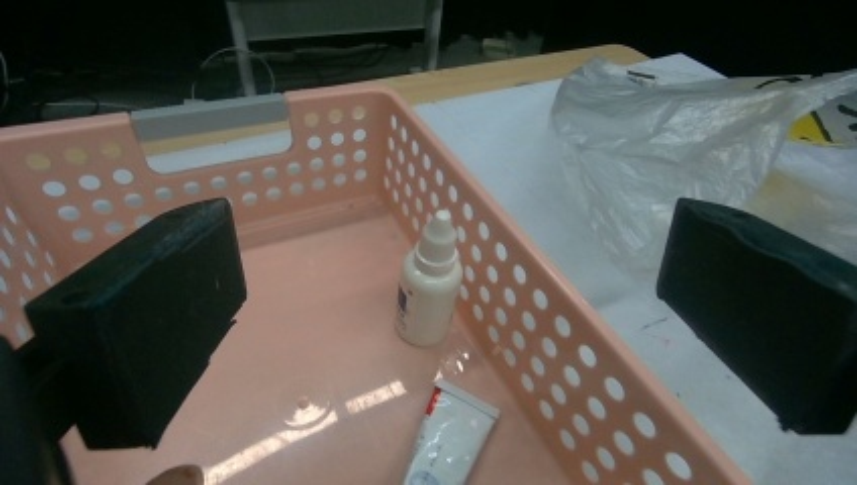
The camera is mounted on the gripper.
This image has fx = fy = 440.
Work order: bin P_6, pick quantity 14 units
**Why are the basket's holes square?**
They aren't square; they're round.

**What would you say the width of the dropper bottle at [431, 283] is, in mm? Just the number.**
29

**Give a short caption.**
Gripper over a basket of small toiletries

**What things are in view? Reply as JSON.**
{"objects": ["pink plastic basket", "white dropper bottle", "white and red tube", "clear plastic bag", "table", "black gripper jaws"]}

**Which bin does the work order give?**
The work order gives bin P_6.

